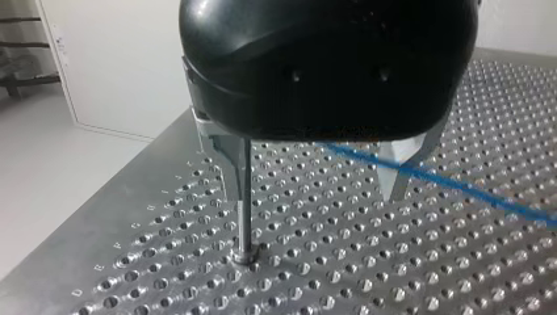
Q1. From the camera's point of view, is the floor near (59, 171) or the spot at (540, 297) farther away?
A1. the floor near (59, 171)

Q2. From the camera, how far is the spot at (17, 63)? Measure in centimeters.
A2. 177.3 cm

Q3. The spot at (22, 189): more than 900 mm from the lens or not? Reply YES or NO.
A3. YES

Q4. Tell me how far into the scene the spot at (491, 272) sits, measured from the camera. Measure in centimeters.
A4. 26.9 cm

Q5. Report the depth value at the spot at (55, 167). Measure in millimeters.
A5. 1457 mm

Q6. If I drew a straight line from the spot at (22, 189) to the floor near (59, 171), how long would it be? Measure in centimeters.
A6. 13.0 cm

